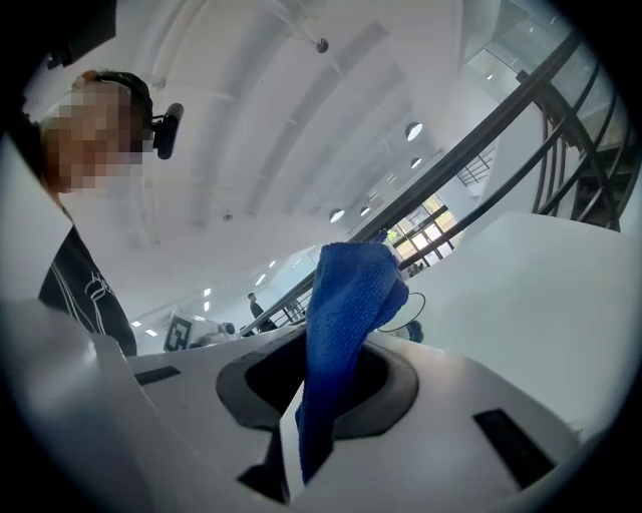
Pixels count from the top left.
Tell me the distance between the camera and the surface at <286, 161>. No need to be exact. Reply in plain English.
11 ft or so.
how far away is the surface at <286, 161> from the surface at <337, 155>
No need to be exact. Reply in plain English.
The distance is about 6 ft.
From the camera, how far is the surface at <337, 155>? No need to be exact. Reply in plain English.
14 ft.
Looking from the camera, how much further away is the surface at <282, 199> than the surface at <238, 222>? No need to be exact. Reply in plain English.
That's about 2 ft.
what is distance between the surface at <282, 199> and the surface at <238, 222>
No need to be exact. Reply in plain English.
5 ft or so.
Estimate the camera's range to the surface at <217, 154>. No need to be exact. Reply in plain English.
7 ft or so.
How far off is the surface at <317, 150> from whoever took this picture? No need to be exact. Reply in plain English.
The depth is 12 ft.
